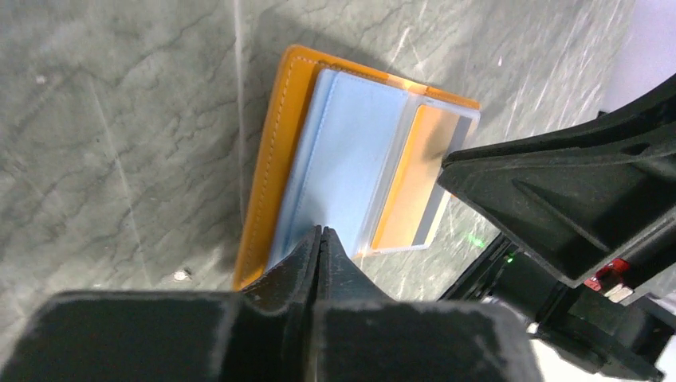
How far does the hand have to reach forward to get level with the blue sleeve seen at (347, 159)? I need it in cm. about 2.2 centimeters
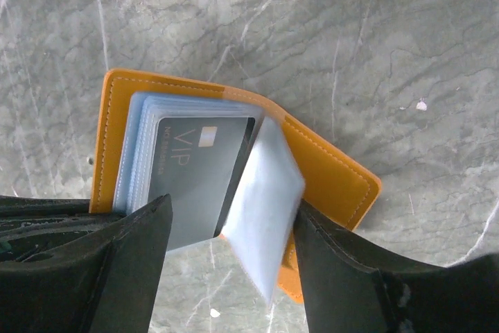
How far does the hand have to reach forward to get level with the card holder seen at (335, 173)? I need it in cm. about 1.0 centimeters
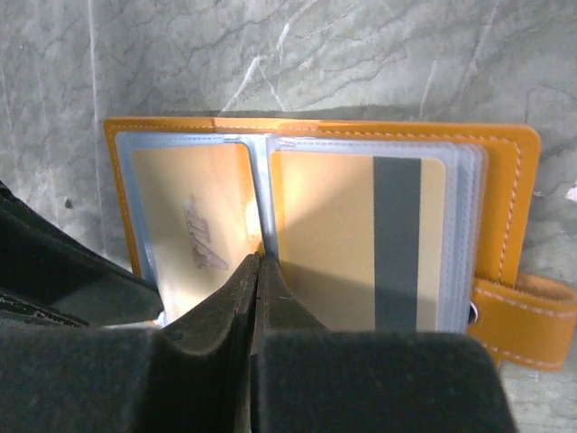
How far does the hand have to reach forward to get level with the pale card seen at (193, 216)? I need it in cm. about 1.8 centimeters
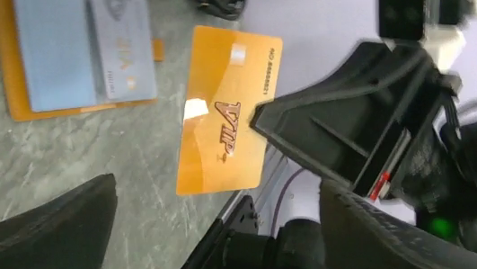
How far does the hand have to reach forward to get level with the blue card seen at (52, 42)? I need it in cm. about 14.9 centimeters
